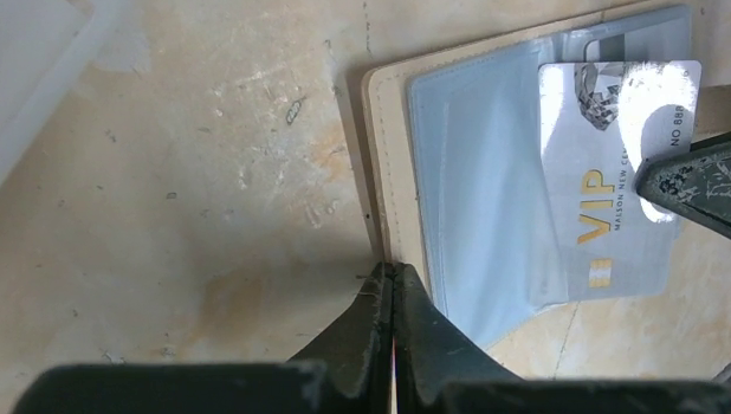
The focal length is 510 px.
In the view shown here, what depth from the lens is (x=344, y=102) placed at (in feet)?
0.442

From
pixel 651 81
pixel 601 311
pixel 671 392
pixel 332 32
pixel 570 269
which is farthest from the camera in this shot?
pixel 601 311

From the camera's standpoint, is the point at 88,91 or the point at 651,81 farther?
the point at 651,81

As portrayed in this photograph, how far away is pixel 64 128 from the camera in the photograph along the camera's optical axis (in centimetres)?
10.6

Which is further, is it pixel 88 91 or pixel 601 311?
pixel 601 311

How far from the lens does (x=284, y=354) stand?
14.3 cm

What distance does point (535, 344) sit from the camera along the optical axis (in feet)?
0.653

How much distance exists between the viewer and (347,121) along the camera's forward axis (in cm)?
13.6

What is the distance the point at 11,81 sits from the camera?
0.072 m

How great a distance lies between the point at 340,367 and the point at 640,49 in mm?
166

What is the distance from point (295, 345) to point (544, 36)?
122 mm

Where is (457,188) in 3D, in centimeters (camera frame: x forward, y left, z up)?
(15.3, -2.8, 0.5)

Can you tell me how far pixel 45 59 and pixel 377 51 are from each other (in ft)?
0.266

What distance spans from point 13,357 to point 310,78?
90 millimetres

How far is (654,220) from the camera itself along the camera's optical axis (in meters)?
0.178

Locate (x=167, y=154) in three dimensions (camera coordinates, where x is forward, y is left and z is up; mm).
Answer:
(116, 44, 12)

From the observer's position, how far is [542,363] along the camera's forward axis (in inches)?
8.04
